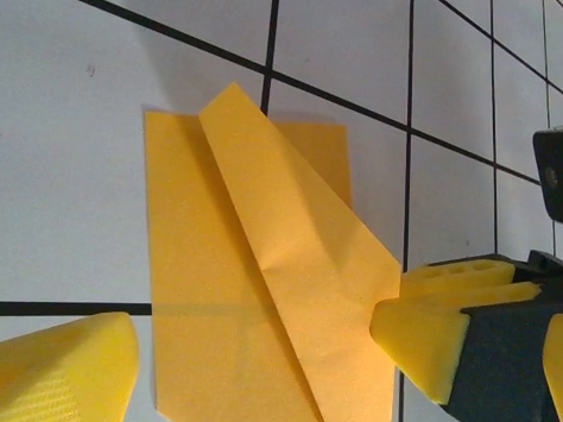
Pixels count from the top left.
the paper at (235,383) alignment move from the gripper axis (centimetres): 3.8 left / 8.0 down
